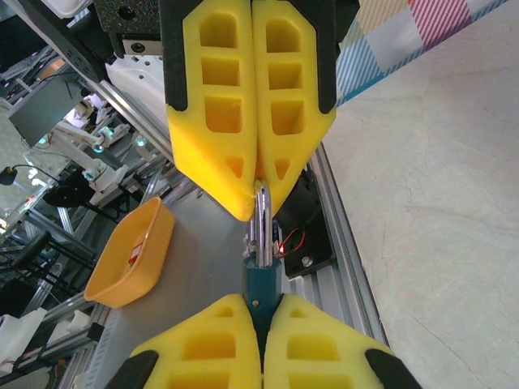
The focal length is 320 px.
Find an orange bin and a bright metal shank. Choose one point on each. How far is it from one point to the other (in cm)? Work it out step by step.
Orange bin: pixel (130, 251), depth ≈ 74.8 cm
Bright metal shank: pixel (261, 227), depth ≈ 8.7 cm
Offset in the image plane ≈ 32.2 cm
Depth offset = 74.8 - 8.7 = 66.1 cm
Distance = √(offset in the image plane² + depth offset²) = √(32.2² + 66.1²) = 73.5 cm
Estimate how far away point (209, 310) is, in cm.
8.2
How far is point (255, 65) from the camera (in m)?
0.091
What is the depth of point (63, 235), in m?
3.118
